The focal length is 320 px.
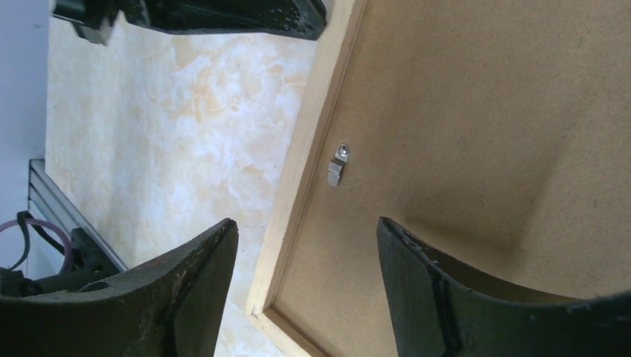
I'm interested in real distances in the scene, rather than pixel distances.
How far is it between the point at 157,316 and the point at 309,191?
0.120 meters

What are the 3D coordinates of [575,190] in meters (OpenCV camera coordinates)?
(0.094, 0.004, 0.115)

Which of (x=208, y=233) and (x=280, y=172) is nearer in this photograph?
(x=208, y=233)

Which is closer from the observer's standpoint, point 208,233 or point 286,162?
point 208,233

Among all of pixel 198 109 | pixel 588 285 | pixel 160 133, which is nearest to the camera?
pixel 588 285

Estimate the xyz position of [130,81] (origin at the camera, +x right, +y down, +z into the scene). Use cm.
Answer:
(-18.4, -9.9, 31.8)

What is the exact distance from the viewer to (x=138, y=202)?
1.080 feet

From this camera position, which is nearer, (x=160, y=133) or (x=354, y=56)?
(x=354, y=56)

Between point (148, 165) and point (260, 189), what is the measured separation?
15.3cm

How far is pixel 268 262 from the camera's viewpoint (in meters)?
0.197

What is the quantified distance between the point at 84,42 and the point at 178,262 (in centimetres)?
41.0

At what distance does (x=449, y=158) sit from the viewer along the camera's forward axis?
13.9 cm

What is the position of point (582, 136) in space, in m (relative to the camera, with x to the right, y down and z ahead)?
(0.094, -0.016, 0.112)

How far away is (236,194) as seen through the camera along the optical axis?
0.239 meters

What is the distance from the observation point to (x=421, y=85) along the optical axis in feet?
0.473

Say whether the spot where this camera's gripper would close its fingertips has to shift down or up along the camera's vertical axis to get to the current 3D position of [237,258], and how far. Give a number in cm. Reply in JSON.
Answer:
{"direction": "down", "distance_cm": 3.9}

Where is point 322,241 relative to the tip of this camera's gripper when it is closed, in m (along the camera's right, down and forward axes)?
(0.008, 0.014, 0.035)

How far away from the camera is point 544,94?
11.8 centimetres

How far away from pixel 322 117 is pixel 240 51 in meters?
0.098

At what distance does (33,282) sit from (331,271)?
339 millimetres

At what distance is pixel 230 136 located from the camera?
237 millimetres

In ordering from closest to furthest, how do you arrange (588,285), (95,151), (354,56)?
1. (588,285)
2. (354,56)
3. (95,151)

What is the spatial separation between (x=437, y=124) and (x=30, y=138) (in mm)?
644

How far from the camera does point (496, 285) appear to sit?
0.248 feet

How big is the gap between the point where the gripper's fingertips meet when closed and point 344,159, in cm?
4.3

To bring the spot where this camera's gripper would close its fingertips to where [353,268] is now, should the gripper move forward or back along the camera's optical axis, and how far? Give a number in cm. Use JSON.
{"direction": "forward", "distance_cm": 2.3}

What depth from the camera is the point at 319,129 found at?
0.171m
